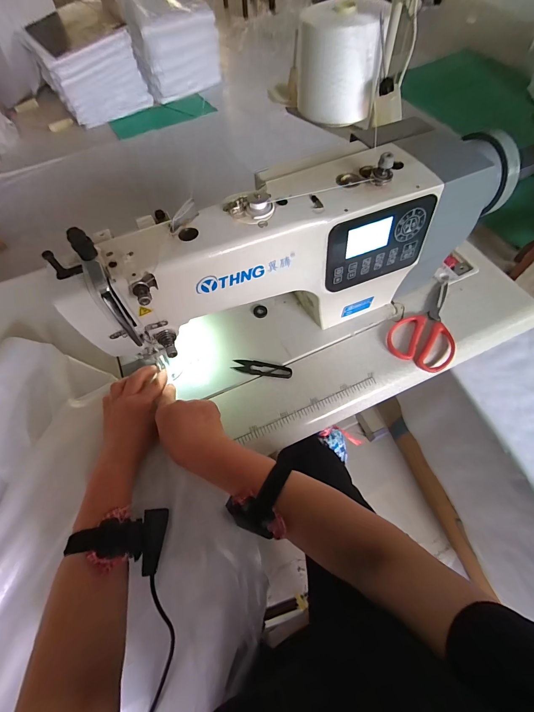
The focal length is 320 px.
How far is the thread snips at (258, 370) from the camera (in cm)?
51.1
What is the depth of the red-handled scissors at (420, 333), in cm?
54.2
